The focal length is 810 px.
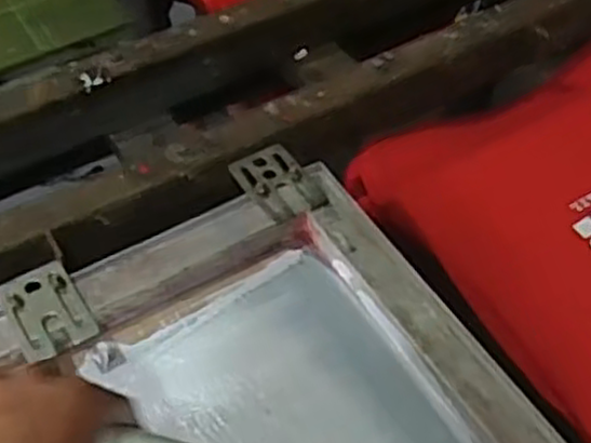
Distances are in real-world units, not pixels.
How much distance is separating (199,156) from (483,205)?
0.24 metres

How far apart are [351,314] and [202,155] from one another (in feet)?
0.59

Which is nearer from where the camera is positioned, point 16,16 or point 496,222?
point 496,222

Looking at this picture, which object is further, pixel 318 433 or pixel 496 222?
pixel 496 222

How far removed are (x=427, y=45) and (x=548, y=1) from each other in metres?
0.14

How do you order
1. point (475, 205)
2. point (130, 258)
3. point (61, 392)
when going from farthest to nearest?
point (475, 205) → point (130, 258) → point (61, 392)

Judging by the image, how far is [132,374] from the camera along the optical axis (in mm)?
580

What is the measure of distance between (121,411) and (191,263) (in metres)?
0.19

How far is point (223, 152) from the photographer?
0.67 m

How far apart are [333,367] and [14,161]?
349 mm

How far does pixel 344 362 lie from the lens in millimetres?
585

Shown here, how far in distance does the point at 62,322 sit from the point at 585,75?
55.3cm

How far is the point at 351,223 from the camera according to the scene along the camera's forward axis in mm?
640

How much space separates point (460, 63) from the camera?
2.476ft

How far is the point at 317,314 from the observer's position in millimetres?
612

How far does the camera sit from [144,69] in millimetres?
763

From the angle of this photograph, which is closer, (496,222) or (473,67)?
(496,222)

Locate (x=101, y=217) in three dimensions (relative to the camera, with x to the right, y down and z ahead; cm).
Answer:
(-15.1, -0.3, 64.0)

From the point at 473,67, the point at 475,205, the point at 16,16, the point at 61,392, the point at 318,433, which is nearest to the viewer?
the point at 61,392

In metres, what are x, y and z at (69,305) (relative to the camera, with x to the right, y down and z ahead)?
(-0.162, 0.060, 0.593)

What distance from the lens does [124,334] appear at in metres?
0.61

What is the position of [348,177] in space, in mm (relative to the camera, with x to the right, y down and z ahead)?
(48, -39, 729)

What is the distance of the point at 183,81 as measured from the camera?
79.6 centimetres
